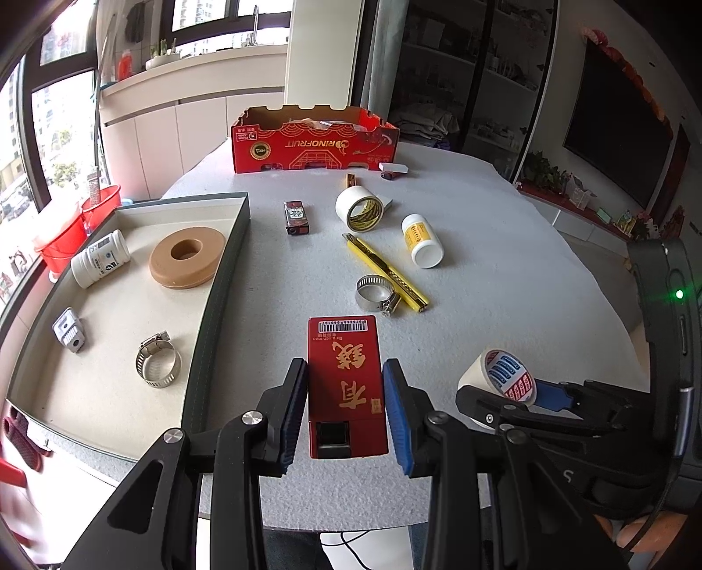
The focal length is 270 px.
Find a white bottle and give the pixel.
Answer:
(100, 259)

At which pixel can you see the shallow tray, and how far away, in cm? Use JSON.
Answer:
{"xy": [228, 263], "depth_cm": 22.1}

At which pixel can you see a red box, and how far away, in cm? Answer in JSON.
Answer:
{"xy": [347, 386], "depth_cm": 11.3}

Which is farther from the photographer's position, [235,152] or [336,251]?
[235,152]

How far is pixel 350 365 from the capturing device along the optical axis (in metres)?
0.12

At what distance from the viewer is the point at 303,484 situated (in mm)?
131

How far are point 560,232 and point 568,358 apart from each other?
2168 mm

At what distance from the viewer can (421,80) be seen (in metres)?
1.03

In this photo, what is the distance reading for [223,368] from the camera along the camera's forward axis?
0.18 m

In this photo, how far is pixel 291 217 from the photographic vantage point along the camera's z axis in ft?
0.96

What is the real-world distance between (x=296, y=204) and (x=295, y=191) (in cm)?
6.3

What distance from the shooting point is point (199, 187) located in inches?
14.24

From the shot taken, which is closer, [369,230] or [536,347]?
[536,347]

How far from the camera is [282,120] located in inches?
20.84

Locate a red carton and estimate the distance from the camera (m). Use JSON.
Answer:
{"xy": [314, 143], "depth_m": 0.394}

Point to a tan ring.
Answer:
(187, 260)

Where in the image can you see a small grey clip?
(68, 336)

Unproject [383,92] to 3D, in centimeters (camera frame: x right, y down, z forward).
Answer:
(14.3, -75.5, 76.5)

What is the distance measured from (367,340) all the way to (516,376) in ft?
0.41

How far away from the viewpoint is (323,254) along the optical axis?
10.75 inches

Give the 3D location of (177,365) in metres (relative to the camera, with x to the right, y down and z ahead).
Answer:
(-0.119, 0.047, 0.162)

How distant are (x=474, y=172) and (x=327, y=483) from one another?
2.229ft

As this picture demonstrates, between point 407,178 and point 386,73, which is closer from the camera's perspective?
point 407,178
